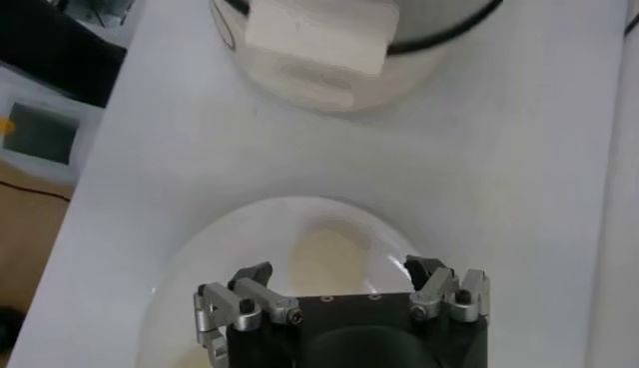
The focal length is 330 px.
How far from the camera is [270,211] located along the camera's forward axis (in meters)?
0.342

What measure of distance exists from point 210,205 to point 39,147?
746mm

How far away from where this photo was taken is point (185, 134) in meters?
0.360

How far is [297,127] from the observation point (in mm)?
381

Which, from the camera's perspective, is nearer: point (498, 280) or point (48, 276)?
point (48, 276)

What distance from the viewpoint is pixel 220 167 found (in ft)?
1.186

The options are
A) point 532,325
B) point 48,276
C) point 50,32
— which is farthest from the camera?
point 50,32

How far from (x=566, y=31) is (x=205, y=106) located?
480 mm

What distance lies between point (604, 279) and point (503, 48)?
0.310m

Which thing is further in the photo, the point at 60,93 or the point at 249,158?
the point at 60,93

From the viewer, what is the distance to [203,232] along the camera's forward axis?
0.331 m

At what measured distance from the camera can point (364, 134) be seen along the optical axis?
1.283 ft

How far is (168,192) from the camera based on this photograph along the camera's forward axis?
0.350 m

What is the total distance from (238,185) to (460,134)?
0.900ft

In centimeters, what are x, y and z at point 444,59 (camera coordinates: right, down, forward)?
(15.5, -16.5, 41.5)

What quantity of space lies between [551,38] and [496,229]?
27.0cm

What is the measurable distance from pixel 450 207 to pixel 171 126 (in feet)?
1.093

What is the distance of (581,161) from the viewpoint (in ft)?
1.373

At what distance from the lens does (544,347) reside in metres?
0.383

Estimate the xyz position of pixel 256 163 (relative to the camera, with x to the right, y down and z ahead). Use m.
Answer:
(-0.074, -0.030, 0.368)

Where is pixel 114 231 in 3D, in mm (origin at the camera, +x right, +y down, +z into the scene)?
(-215, 43, 338)

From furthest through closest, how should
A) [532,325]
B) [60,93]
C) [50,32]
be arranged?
[60,93] > [50,32] > [532,325]

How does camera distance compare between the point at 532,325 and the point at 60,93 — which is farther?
the point at 60,93
